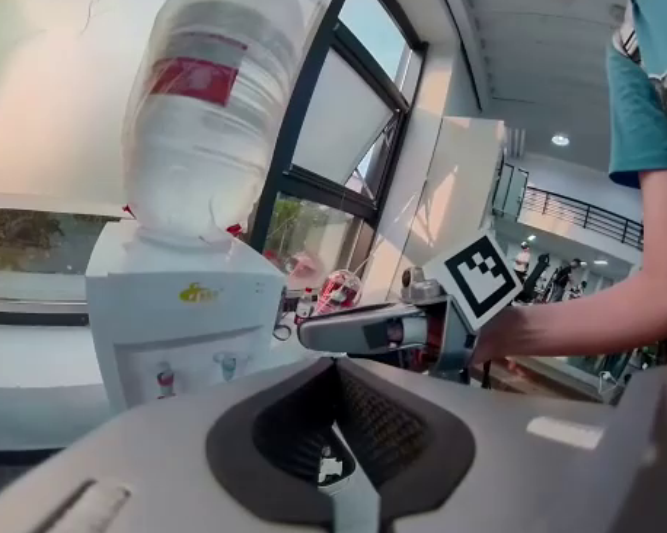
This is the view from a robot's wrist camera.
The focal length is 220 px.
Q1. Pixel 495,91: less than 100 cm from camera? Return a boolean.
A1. false

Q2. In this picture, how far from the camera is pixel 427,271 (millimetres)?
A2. 205 mm

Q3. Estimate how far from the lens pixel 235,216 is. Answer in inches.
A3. 13.3 in

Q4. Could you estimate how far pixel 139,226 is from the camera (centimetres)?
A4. 28.8 cm

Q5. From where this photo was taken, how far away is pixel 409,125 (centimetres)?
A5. 137.4 cm

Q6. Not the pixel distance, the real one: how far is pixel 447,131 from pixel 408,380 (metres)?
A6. 1.636 m

